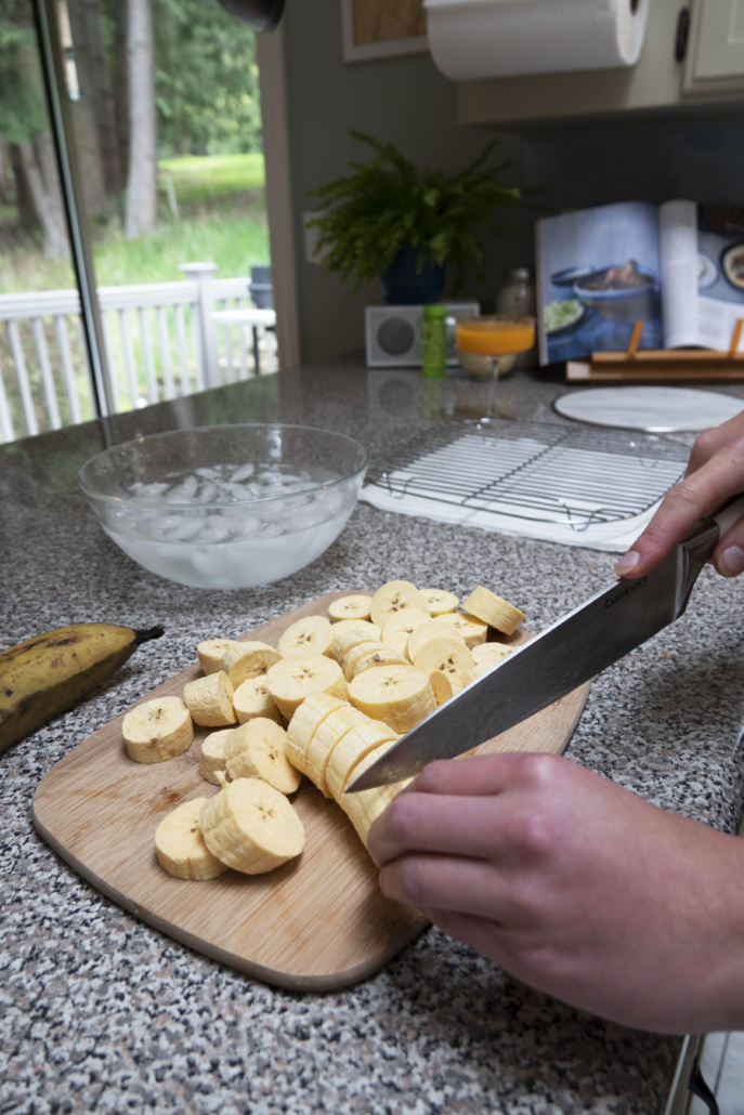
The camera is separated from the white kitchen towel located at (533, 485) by 107.4 centimetres.
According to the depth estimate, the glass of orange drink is 143.8 centimetres from the camera.
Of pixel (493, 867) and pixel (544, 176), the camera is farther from pixel (544, 176).
